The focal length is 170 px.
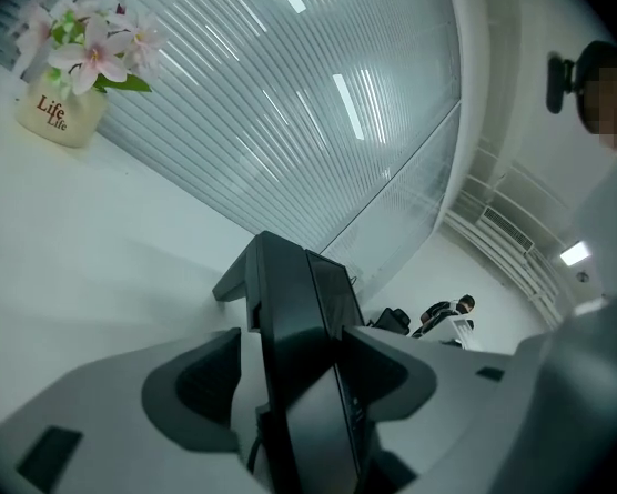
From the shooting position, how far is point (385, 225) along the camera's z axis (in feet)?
3.52

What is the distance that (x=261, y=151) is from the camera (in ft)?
1.24

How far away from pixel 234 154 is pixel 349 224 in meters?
0.59

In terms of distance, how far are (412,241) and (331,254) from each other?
1.46 meters

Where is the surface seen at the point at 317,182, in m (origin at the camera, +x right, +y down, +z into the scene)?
(0.034, -0.219, 0.549)

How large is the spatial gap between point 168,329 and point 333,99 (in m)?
0.59

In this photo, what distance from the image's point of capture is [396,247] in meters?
1.54

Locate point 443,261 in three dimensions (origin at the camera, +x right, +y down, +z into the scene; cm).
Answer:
(209.8, 22.0, 226.5)

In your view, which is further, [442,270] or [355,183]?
[442,270]

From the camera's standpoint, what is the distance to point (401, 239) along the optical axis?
149.0 cm

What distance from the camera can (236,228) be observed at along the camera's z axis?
0.41m

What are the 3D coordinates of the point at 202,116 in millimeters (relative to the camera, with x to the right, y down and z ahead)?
(-209, -271, 249)

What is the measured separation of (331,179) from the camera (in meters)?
0.57

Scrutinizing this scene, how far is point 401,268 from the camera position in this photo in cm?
242.1

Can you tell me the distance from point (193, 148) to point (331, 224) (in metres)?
0.59

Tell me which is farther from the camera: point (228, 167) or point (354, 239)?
point (354, 239)

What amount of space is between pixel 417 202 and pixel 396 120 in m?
0.83

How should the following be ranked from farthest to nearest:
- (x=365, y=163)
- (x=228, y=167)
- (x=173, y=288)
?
1. (x=365, y=163)
2. (x=228, y=167)
3. (x=173, y=288)

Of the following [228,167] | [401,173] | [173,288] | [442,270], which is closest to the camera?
[173,288]

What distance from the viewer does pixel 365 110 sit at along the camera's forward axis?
0.46 meters

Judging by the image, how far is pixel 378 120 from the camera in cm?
51.1

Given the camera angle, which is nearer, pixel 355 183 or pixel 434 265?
pixel 355 183

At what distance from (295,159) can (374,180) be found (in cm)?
43.9
